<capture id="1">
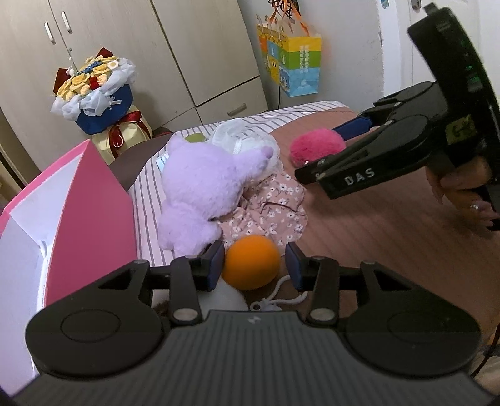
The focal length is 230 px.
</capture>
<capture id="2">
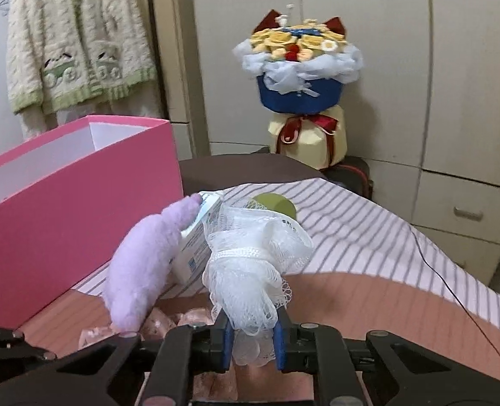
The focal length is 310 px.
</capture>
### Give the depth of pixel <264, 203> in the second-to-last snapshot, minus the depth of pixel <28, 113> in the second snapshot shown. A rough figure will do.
-67 cm

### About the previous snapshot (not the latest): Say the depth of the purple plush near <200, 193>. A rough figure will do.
18 cm

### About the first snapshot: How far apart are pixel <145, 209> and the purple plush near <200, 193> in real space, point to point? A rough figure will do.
14 cm

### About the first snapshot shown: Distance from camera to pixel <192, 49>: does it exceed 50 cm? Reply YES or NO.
YES

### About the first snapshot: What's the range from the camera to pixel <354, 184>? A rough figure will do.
14 cm

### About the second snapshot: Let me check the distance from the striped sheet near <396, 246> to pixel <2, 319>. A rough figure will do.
39 cm

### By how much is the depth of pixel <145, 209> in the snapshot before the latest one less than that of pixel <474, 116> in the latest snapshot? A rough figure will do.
40 cm

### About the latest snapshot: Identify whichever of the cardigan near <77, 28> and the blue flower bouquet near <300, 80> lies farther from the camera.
the cardigan

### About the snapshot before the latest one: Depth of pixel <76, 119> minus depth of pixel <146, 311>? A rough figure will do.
41 cm

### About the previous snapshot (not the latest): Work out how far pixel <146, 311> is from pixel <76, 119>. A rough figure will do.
64 cm

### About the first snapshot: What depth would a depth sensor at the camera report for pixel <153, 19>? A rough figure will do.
63 cm

